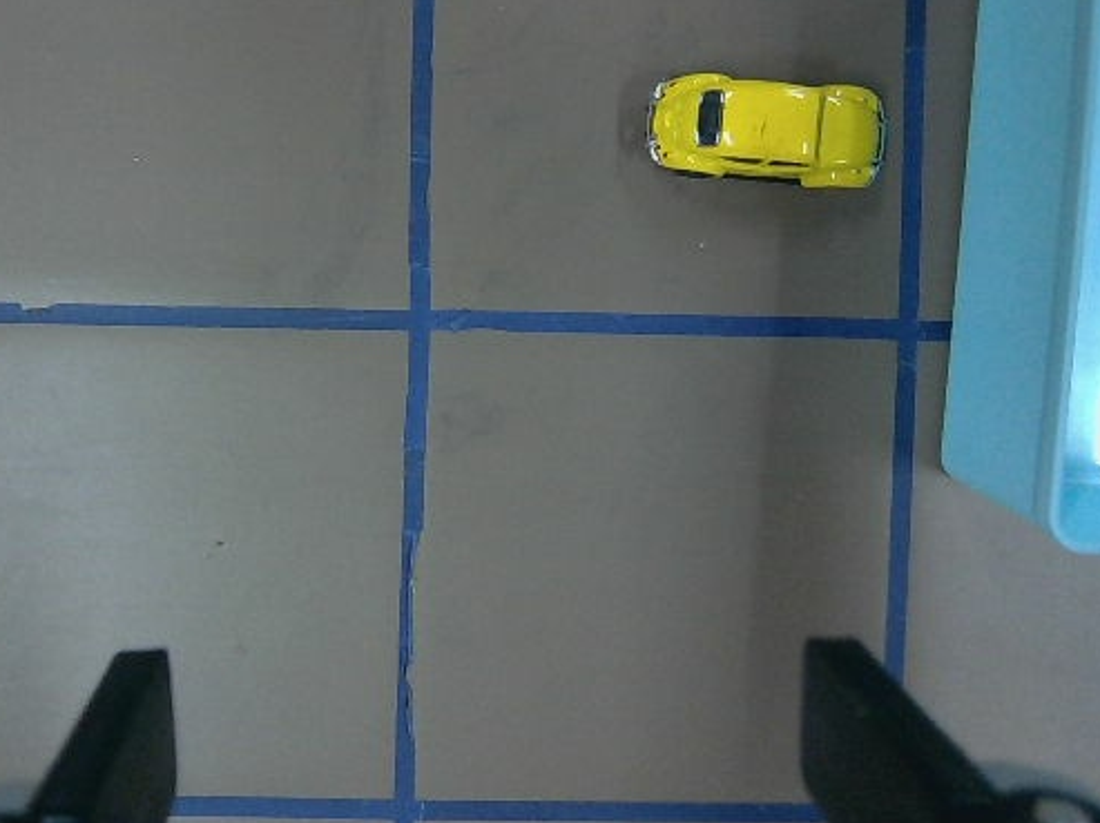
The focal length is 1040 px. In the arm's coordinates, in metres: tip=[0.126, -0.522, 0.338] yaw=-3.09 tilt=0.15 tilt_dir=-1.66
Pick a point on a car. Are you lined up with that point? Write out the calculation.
Car: at (715, 126)
Going straight down, the gripper lands at: (419, 438)
Error right in the image ≈ 0.137 m
Error up in the image ≈ 0.142 m
Image right, in the arm's axes = (cos(yaw), sin(yaw)) = (cos(-3.09), sin(-3.09)) = (-0.999, -0.052)
Image up, in the arm's axes = (-sin(yaw), cos(yaw)) = (0.052, -0.999)
Move = error right · image right + error up · image up = 0.137 · (-0.999, -0.052) + 0.142 · (0.052, -0.999) = (-0.129, -0.149) m
Target = tip + move = (0.126, -0.522) + (-0.129, -0.149) = (-0.003, -0.671) m
Length of the move = √((-0.129)² + (-0.149)²) = 0.197 m
Lined up (within 0.02 m)? 0.197 ≥ 0.02, so no
